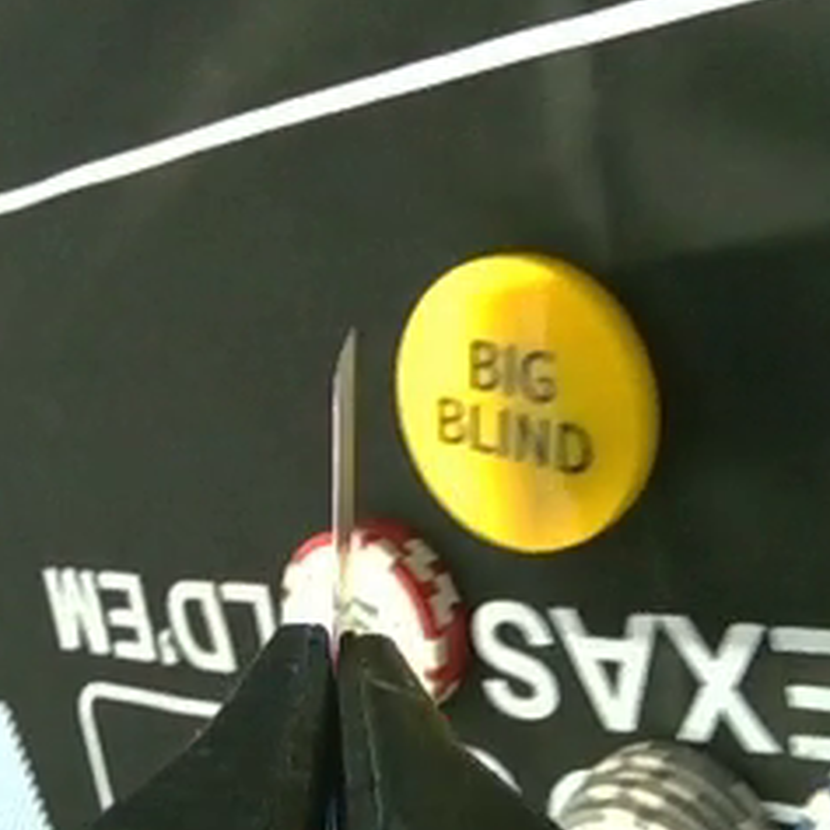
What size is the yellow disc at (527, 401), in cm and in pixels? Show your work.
Physical size ~ 4.9 cm
Opposite edges: (480, 262), (575, 544)
Apparent size = sqrt((575 - 480)**2 + (544 - 262)**2) = 298 px
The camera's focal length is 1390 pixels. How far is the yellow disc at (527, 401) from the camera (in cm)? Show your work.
Distance from the camera = focal length * physical size / apparent size = 1390 * 4.9 / 298 = 22.9 cm
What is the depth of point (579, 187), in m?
0.22
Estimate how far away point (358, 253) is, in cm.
25.3
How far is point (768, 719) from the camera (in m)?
0.22
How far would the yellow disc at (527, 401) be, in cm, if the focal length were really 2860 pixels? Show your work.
Distance from the camera = focal length * physical size / apparent size = 2860 * 4.9 / 298 = 47.0 cm
